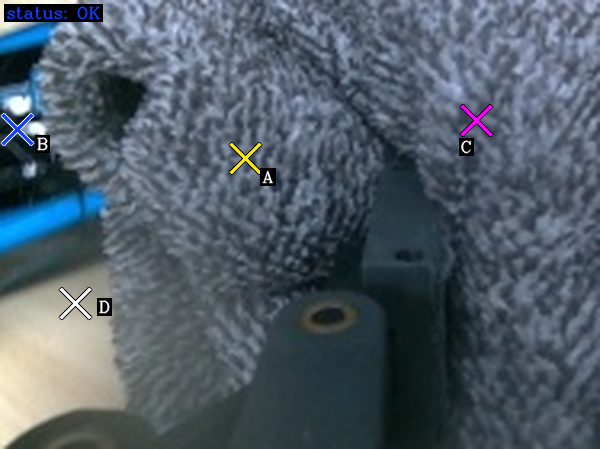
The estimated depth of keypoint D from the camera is 8 inches.
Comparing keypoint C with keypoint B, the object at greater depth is keypoint B.
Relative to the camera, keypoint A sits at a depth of 3 inches.
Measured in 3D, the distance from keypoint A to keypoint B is 4 inches.
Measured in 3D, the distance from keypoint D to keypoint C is 6 inches.
